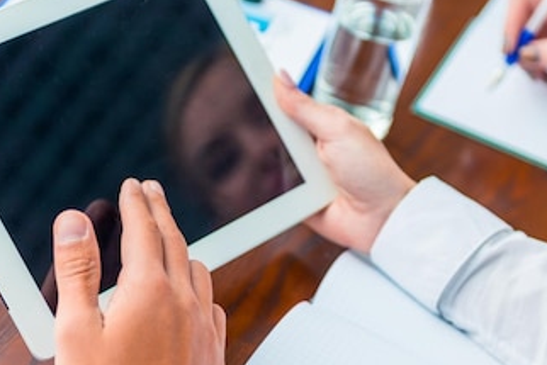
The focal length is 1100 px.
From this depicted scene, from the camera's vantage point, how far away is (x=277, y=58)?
108 cm

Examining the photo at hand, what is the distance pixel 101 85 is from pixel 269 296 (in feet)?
0.72

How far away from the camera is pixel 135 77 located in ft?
2.89

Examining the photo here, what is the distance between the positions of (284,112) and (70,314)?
11.4 inches

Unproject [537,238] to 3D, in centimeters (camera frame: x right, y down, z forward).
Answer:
(25, 5, 103)

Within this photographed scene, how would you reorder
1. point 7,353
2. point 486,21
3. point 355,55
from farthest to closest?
point 486,21 → point 355,55 → point 7,353

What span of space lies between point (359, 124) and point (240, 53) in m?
0.12

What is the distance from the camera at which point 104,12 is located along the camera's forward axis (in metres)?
0.88

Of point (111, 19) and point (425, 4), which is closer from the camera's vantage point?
point (111, 19)

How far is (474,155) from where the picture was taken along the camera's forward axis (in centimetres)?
108

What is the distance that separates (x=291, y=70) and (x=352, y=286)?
0.78 feet

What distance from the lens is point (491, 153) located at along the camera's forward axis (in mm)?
1090

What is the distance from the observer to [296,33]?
1117mm

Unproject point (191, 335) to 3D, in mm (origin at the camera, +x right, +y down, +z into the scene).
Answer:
(-58, 109, 784)

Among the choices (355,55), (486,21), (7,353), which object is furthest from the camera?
(486,21)

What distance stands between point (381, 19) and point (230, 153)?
0.74 feet

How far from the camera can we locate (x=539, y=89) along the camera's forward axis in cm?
117

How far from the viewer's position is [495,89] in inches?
45.4

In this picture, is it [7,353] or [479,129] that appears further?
[479,129]

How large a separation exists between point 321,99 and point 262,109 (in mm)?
121

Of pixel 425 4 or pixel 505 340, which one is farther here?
pixel 425 4

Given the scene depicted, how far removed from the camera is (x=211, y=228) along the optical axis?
2.94 ft

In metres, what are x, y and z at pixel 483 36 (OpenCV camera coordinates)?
(0.23, -0.16, 1.21)
